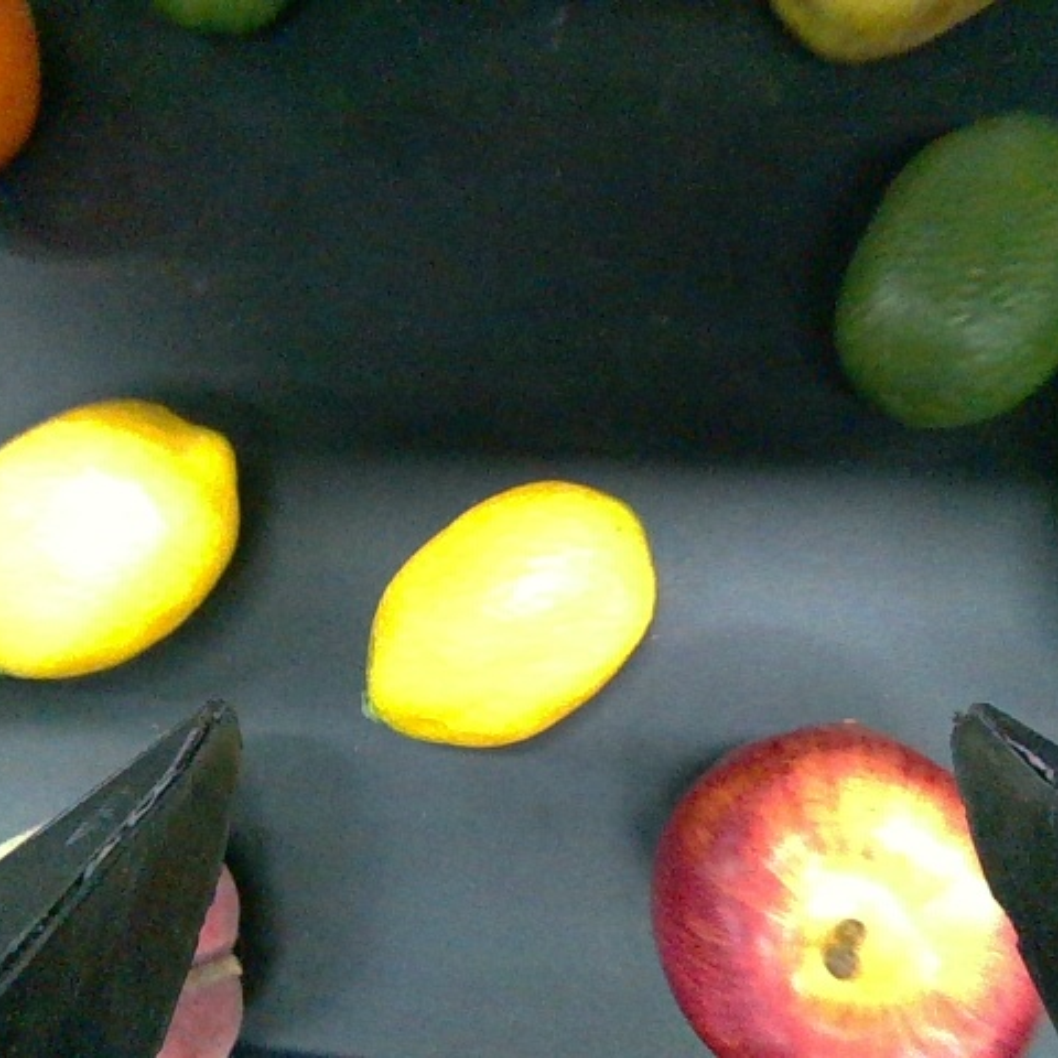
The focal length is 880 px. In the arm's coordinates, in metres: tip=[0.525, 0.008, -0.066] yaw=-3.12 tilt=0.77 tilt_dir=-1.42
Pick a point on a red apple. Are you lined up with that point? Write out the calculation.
Red apple: pixel (845, 893)
Going straight down, the gripper lands at: (610, 744)
Error right in the image ≈ 0.046 m
Error up in the image ≈ -0.028 m
Image right, in the arm's axes = (cos(yaw), sin(yaw)) = (cos(-3.12), sin(-3.12)) = (-1.000, -0.022)
Image up, in the arm's axes = (-sin(yaw), cos(yaw)) = (0.022, -1.000)
Move = error right × image right + error up × image up = 0.046 × (-1.000, -0.022) + (-0.028) × (0.022, -1.000) = (-0.047, 0.027) m
Target = tip + move = (0.525, 0.008) + (-0.047, 0.027) = (0.478, 0.035) m
Length of the move = √((-0.047)² + 0.027²) = 0.054 m
Lined up (within 0.02 m)? 0.054 ≥ 0.02, so no
